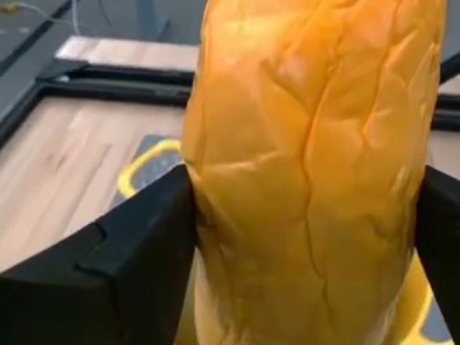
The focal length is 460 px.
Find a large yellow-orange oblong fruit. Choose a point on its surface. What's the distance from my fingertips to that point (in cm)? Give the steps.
Where the fingertips would meet: at (306, 189), depth ~ 11.0 cm
Large yellow-orange oblong fruit: at (311, 104), depth ~ 8.3 cm
Forward = object depth - fingertip depth = 8.3 - 11.0 = -2.7 cm
Right of the fingertips ~ -0.1 cm
Down from the fingertips ~ -2.0 cm
Distance = sqrt(forward**2 + right**2 + down**2) = sqrt((-2.7)**2 + (-0.1)**2 + (-2.0)**2) = 3.4 cm
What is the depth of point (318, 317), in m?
0.092
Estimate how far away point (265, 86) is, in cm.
8.3
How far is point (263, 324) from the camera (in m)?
0.094
